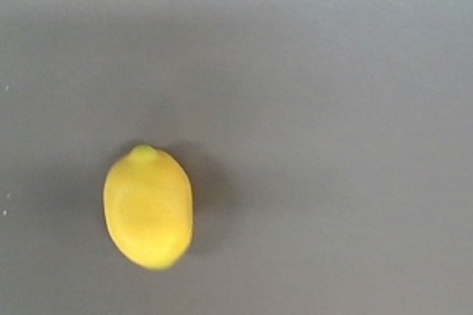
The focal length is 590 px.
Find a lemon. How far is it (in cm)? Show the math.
Position in the image: (146, 185)
Opposite edges: (147, 146), (147, 267)
Size in pixels = 267 - 146 = 121 px
True size ≈ 8.7 cm
Depth = focal length · true size / size in pixels = 590 · 8.7 / 121 = 42.4 cm
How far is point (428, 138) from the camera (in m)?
0.432
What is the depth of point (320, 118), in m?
0.427
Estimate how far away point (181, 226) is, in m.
0.414
